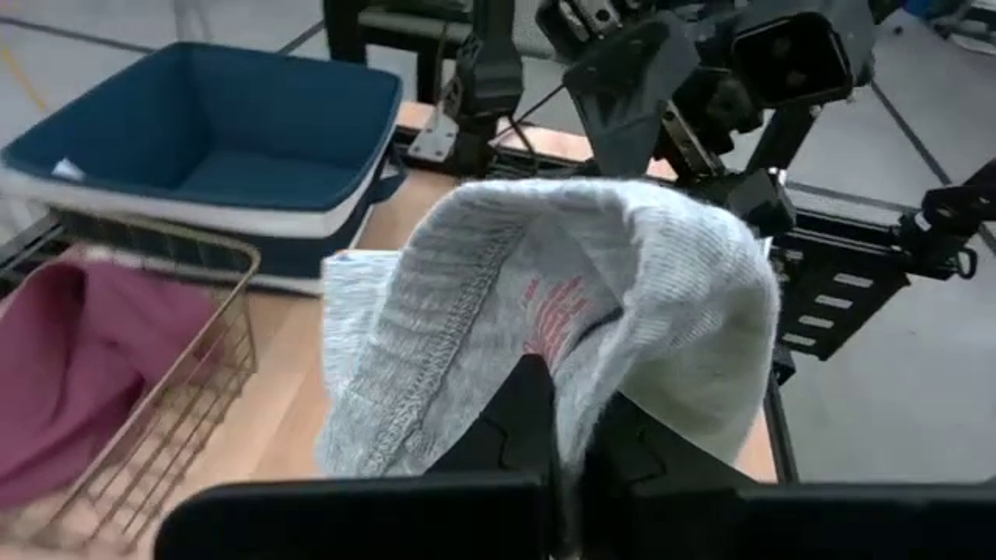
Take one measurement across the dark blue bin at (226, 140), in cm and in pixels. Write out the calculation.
Physical size ≈ 30.7 cm
Opposite edges: (82, 95), (384, 198)
Apparent size = √((384 − 82)² + (198 − 95)²) = 319 px
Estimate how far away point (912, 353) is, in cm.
176.1
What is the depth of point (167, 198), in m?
0.40
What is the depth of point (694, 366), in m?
0.10
